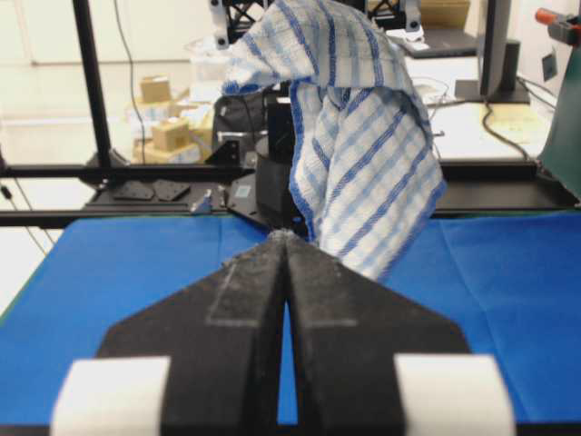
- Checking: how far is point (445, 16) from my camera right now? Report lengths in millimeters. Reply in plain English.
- Point (445, 16) lies at roughly 2352 millimeters from the camera.
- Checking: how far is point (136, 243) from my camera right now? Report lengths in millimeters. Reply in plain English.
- Point (136, 243) lies at roughly 751 millimeters from the camera.
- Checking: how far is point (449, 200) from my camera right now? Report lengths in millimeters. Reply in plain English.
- Point (449, 200) lies at roughly 880 millimeters from the camera.
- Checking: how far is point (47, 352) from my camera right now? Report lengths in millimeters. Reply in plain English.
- Point (47, 352) lies at roughly 566 millimeters from the camera.
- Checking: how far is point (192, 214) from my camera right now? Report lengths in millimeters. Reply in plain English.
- Point (192, 214) lies at roughly 817 millimeters from the camera.
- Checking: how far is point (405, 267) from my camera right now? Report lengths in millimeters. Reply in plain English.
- Point (405, 267) lies at roughly 705 millimeters from the camera.
